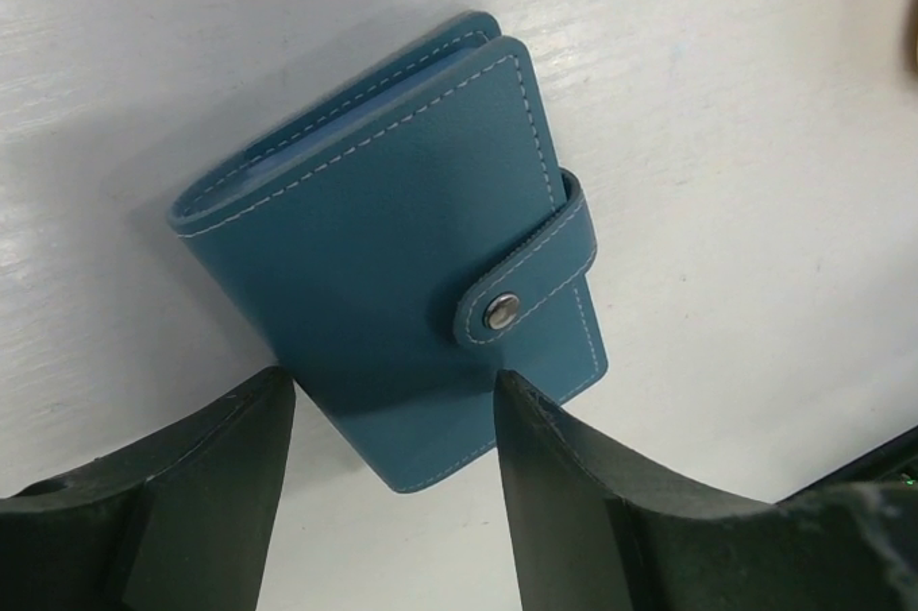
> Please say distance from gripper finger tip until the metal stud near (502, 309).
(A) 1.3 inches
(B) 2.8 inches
A
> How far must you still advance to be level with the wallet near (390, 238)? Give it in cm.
0.7 centimeters
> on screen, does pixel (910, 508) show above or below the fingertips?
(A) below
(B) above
A
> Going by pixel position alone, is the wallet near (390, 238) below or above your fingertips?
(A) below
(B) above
B
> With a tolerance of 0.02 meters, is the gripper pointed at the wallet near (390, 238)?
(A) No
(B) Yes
A
